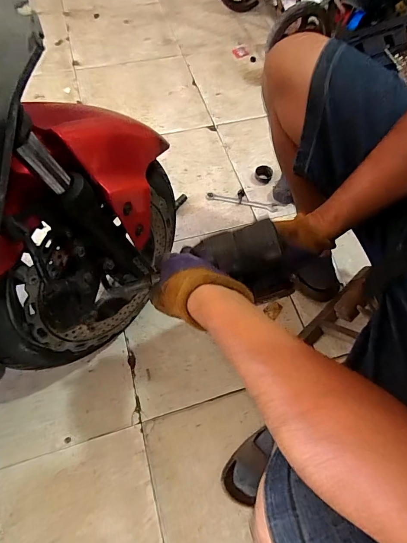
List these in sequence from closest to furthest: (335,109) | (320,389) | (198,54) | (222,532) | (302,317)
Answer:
(320,389) < (335,109) < (222,532) < (302,317) < (198,54)

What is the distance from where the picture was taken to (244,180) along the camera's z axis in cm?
98.6

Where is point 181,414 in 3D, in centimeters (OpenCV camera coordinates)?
(-4.3, 29.5, 71.0)

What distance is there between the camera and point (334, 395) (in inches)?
8.98

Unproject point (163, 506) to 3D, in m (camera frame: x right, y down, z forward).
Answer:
(-0.073, 0.435, 0.640)

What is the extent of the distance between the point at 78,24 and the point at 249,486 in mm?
1675

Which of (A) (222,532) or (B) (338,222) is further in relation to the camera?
(A) (222,532)

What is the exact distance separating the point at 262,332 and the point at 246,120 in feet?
3.257

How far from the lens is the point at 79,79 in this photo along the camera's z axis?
3.873 feet

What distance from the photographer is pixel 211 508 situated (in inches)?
25.11

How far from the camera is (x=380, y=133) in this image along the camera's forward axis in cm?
47.7

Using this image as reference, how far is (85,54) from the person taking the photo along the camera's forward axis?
1.248m

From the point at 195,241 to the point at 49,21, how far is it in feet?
3.852

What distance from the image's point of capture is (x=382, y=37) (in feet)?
3.635

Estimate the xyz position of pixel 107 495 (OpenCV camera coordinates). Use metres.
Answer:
(-0.177, 0.418, 0.650)

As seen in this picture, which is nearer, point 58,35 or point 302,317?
point 302,317

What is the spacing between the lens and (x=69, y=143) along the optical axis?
405 millimetres

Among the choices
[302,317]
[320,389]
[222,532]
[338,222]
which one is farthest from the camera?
[302,317]

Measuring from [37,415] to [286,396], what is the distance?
64.3 cm

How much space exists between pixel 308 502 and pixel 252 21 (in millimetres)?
1644

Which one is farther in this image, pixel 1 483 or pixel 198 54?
pixel 198 54

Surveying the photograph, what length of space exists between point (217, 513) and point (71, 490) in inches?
10.84

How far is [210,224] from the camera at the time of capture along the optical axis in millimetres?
916
